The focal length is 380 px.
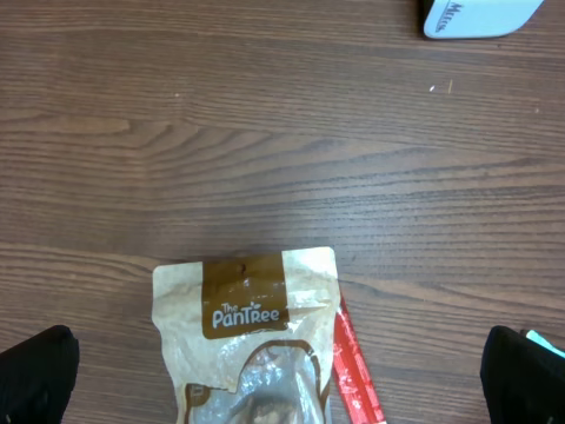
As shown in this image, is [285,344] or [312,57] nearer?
[285,344]

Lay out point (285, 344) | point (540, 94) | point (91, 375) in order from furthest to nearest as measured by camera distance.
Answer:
point (540, 94), point (91, 375), point (285, 344)

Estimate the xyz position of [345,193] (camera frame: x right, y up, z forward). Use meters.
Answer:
(0.056, 0.016, 0.341)

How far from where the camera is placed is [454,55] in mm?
354

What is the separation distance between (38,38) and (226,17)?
182 millimetres

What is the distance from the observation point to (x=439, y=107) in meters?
0.349

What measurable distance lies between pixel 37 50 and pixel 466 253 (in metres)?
0.439

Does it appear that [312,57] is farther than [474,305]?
Yes

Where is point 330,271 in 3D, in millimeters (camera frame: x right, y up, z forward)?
(40, -50, 323)

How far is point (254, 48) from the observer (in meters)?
0.356

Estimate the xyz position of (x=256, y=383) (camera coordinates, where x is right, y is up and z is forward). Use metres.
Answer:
(-0.022, -0.139, 0.308)

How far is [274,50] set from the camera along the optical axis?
0.356 metres

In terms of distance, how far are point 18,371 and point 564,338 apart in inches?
15.58

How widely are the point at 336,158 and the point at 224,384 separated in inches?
8.44

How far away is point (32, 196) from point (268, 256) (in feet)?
0.735

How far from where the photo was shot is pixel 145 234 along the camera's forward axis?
33.8 centimetres

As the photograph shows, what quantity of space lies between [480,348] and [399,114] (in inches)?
8.46

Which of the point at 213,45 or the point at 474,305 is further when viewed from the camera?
the point at 213,45

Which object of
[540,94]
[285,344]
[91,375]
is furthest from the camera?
[540,94]

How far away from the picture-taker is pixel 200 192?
0.341 metres

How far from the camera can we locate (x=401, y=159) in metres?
0.344

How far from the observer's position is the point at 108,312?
0.331 meters

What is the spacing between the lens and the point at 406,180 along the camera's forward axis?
0.342 meters
